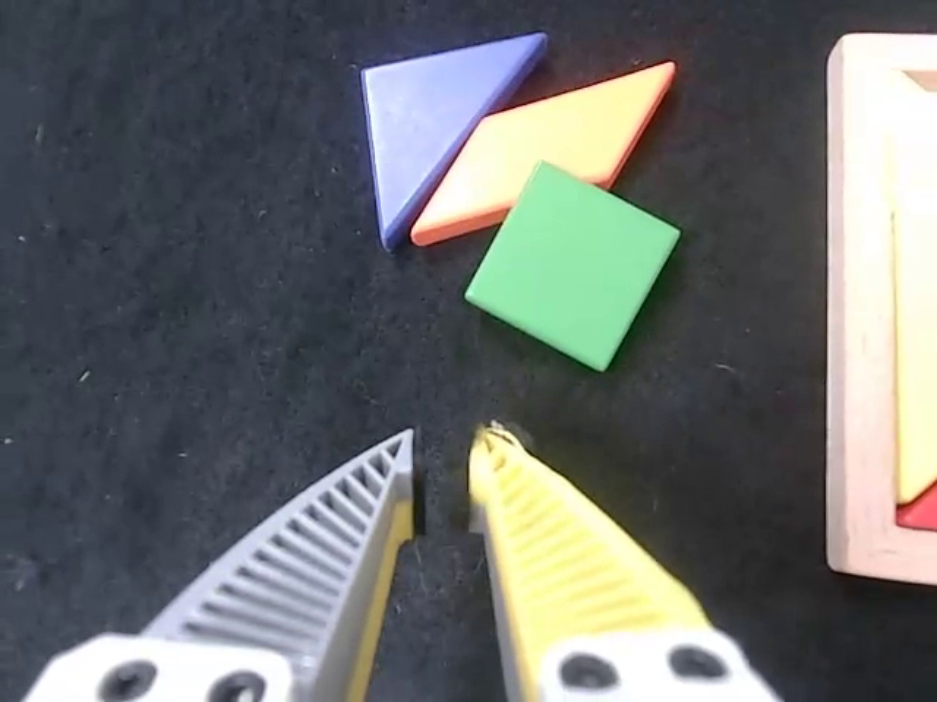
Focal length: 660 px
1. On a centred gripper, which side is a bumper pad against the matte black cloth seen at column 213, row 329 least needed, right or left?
Right.
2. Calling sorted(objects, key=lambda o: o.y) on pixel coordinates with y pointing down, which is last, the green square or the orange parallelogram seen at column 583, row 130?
The green square.
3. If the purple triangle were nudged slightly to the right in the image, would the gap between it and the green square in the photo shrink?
Yes.
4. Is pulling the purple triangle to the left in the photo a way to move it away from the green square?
Yes.
